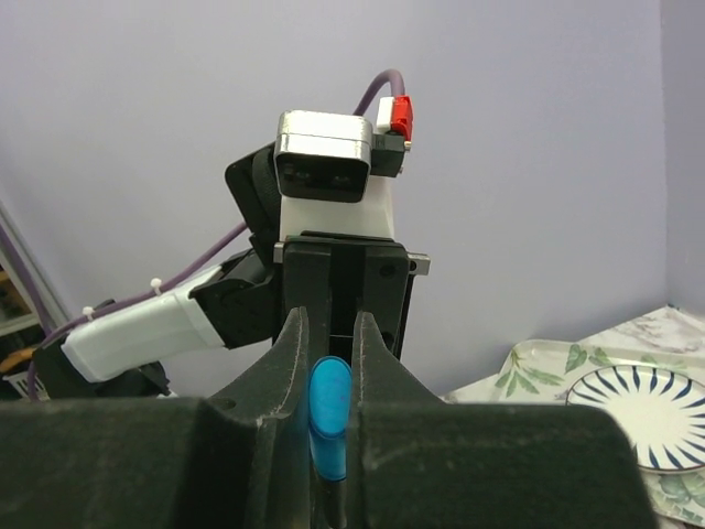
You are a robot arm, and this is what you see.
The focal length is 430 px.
Out of the point at <430, 357> and the point at <58, 444>, which one is the farther away?
the point at <430, 357>
Out of the point at <186, 337> and the point at <22, 64>, which one is the farther away?
the point at <22, 64>
How far is the point at <430, 357> from the point at <22, 64>?
29.7 in
What distance is the point at <4, 193> from the camera at?
22.1 in
Range to the point at <127, 183>?
23.2 in
So how far is the point at <186, 337> from the point at <4, 193>?
16.7 in
From where this photo was taken, how far away is the point at <72, 165>?
22.3 in
Let me check the distance from the point at <127, 183> to the point at <58, 444>.
25.3 in
